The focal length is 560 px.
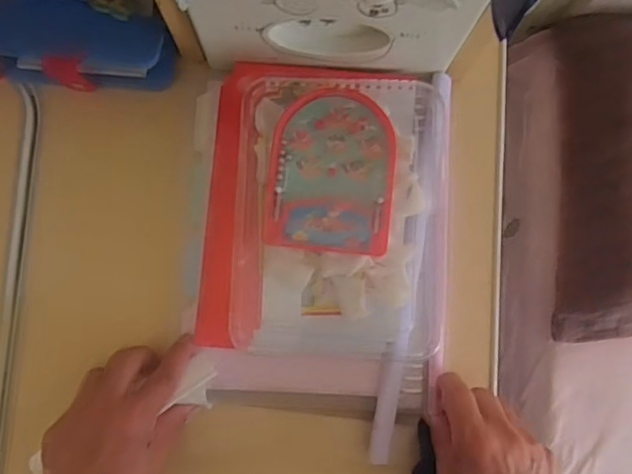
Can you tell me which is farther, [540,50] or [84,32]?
[540,50]

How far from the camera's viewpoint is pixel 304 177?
40.0 centimetres

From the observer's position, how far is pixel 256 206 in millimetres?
417

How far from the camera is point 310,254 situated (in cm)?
42.3

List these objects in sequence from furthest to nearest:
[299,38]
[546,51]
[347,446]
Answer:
[546,51], [347,446], [299,38]

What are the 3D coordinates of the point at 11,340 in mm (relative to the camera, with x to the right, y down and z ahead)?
(-242, 82, 448)

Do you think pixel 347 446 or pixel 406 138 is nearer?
pixel 406 138

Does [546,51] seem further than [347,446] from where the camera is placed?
Yes

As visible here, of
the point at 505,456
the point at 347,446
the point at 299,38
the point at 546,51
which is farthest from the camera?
the point at 546,51

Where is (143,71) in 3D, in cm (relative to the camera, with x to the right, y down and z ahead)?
(-14.1, -13.5, 45.8)

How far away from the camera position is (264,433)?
1.603 ft

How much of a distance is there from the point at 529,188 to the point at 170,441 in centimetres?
55.4

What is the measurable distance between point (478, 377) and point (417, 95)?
0.760ft

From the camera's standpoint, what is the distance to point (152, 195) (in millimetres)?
486

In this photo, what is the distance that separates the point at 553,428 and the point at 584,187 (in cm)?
29.4

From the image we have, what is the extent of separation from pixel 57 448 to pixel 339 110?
0.981 feet

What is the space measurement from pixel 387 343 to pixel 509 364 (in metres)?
0.38

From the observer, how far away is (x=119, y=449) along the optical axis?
1.194 feet

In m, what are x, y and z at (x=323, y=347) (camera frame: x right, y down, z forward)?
(0.006, 0.085, 0.431)

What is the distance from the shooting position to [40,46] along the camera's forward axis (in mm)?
428

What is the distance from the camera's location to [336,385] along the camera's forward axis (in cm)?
43.1

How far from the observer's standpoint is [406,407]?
44.6 centimetres

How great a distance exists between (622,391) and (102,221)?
2.038 ft
